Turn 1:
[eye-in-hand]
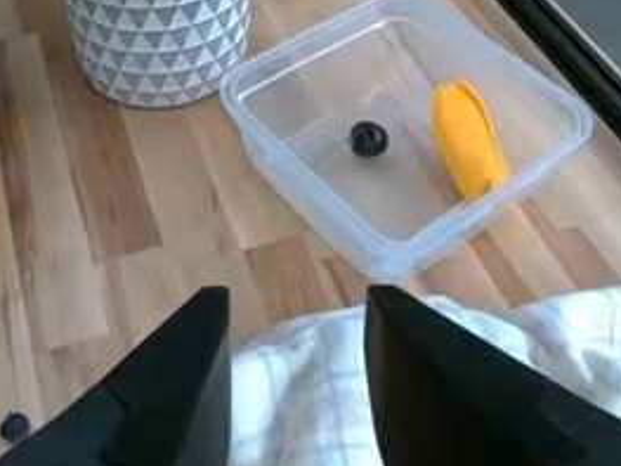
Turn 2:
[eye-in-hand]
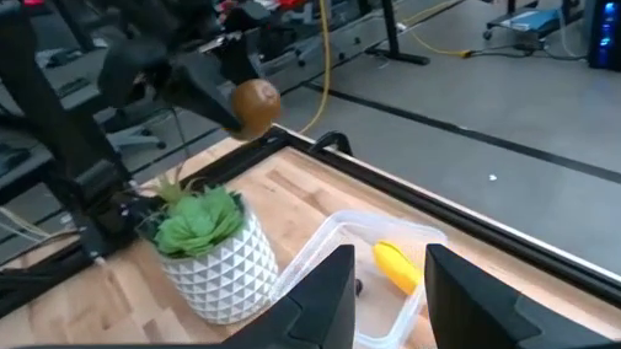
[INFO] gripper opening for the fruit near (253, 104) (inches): 2
